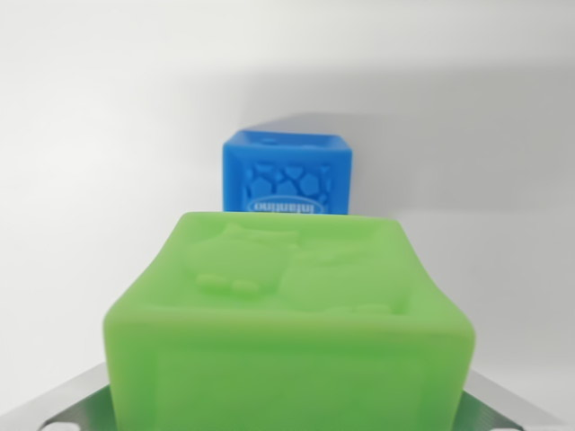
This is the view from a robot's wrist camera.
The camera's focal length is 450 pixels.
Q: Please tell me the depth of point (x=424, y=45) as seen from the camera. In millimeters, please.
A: 223 millimeters
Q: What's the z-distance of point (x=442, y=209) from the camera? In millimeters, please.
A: 246 millimeters
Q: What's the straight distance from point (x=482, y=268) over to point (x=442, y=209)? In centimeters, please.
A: 4.2 centimeters
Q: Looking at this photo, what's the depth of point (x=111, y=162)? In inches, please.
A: 9.5 inches
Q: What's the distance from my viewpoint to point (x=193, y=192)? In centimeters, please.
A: 24.5 centimeters
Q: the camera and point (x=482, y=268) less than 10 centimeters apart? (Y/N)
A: N
